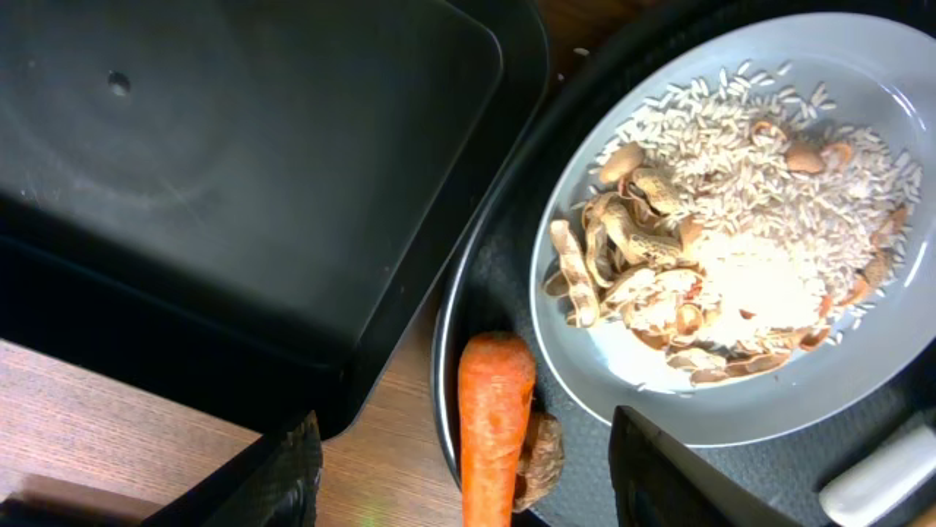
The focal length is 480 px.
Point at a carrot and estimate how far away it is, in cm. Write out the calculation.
Position in the image: (499, 365)
Endpoints: (461, 429), (525, 429)
Size in the image = 525 − 461 = 64 px
Real size ≈ 2.8 cm
Depth = focal length × real size ÷ size in the image = 480 × 2.8 ÷ 64 = 21.0 cm
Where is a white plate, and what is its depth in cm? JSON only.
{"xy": [859, 51], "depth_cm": 16.8}
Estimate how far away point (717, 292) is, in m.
0.198
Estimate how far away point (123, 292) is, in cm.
20.9
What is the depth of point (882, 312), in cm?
21.8
